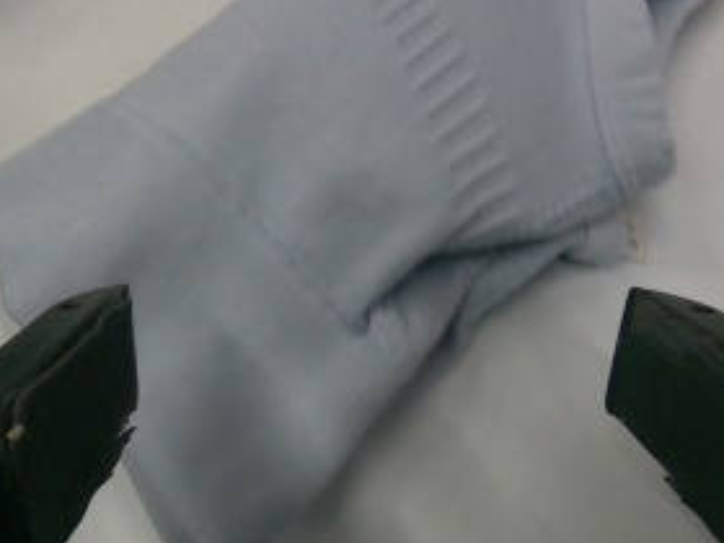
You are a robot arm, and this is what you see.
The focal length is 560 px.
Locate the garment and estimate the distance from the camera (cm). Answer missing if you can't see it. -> 376,218, 15.9 centimeters
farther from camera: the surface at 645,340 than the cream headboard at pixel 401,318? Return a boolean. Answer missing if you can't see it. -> missing
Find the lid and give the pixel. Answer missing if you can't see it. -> missing
